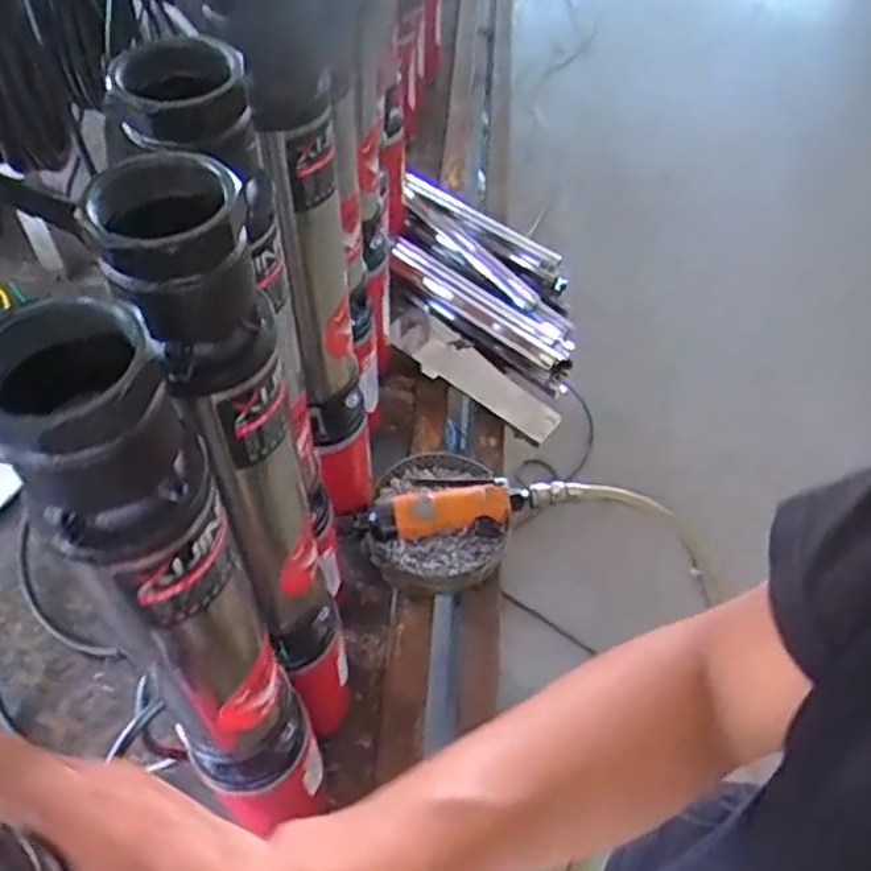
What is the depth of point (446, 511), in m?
0.737
